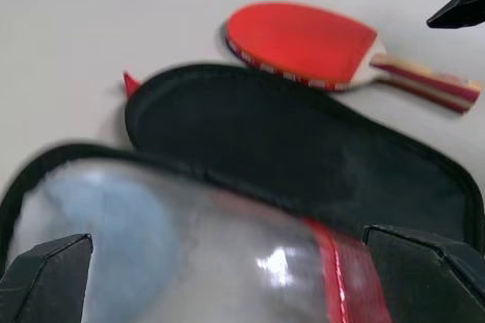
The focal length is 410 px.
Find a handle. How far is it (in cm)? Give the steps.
Pixel: (452, 91)
Opposite edges: (420, 94), (428, 67)
Size in the image = √((428 − 420)² + (94 − 67)²) = 28 px
Actual size ≈ 2.5 cm
Distance = focal length × actual size ÷ size in the image = 410 × 2.5 ÷ 28 = 36.6 cm
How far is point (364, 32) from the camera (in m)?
0.424
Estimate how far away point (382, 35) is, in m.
0.451
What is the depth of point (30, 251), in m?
0.086
